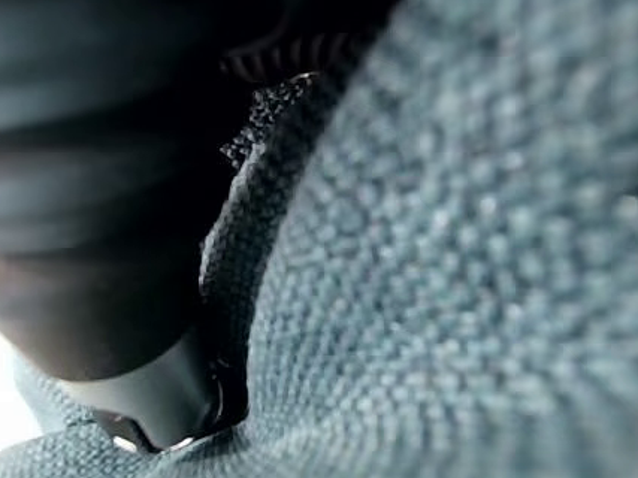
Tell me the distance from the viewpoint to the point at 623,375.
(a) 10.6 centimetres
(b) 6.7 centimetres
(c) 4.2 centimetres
(c) 4.2 centimetres
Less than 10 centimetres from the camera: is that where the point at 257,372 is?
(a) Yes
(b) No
(a) Yes
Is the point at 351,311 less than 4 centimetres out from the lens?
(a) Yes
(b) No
(b) No
